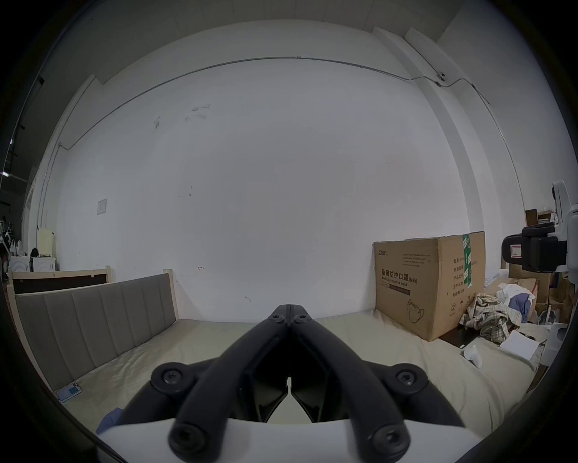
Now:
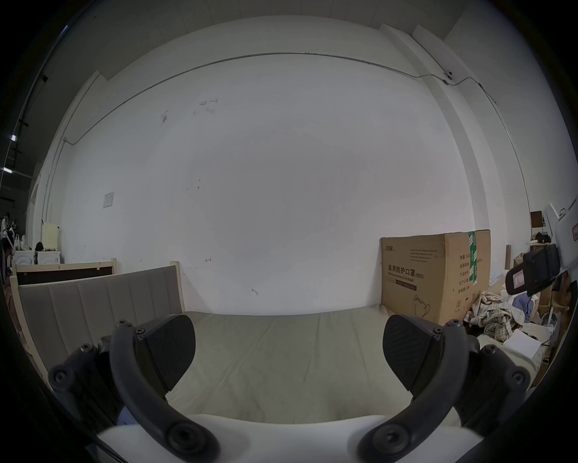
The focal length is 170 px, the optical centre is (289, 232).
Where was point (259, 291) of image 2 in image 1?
[252, 298]
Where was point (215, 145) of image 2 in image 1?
[207, 151]
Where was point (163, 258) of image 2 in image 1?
[156, 266]
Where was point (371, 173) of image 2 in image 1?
[363, 177]
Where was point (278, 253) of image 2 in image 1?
[270, 260]
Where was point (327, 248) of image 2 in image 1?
[319, 254]
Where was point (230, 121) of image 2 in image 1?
[221, 127]
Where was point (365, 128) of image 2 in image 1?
[357, 132]
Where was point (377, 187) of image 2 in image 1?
[369, 191]
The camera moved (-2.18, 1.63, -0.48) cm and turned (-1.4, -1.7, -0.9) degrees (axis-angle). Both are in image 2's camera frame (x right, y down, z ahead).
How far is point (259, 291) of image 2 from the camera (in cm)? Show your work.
In image 1: (252, 298)
Lens distortion: small
With the camera's turn undone = (252, 298) rotated by (1.4, 1.7, 0.9) degrees = (257, 292)
Shift in x = 257 − 259 = -2 px, too small to triangulate
Estimated depth ≈ 112.0 cm
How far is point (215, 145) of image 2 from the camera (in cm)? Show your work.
In image 1: (207, 151)
Lens distortion: too large to triangulate
Estimated depth ≈ 119.6 cm
